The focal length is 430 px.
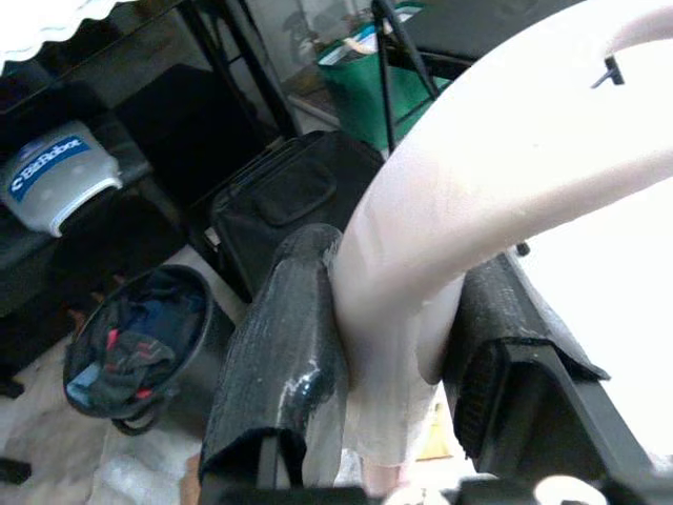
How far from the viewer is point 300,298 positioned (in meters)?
0.063

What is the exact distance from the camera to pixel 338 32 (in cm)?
134.1

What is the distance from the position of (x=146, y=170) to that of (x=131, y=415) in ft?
1.312

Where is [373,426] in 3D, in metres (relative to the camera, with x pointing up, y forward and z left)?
(-0.037, 0.087, -0.008)

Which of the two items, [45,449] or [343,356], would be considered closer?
[343,356]

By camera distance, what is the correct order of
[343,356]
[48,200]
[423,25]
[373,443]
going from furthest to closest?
[423,25] > [48,200] > [373,443] > [343,356]

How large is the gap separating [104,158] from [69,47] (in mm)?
169

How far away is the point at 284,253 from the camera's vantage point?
7.6 centimetres

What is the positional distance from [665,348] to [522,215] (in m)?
0.828

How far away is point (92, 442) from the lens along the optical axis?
0.922m

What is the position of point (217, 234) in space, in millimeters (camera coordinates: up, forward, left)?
(26, 893, 254)

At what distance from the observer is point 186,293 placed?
782 millimetres

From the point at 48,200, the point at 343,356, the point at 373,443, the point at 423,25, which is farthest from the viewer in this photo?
the point at 423,25

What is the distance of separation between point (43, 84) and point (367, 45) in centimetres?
78.8

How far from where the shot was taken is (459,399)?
68 millimetres

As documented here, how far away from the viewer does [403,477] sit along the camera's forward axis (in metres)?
0.102

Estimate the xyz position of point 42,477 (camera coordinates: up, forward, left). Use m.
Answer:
(-0.498, 0.907, 0.635)

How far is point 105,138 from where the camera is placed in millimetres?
760

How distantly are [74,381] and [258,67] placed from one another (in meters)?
0.694

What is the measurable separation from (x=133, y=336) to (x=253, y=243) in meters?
0.270

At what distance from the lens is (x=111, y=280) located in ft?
3.598

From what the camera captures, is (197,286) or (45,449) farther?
(45,449)

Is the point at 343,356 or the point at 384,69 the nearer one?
the point at 343,356
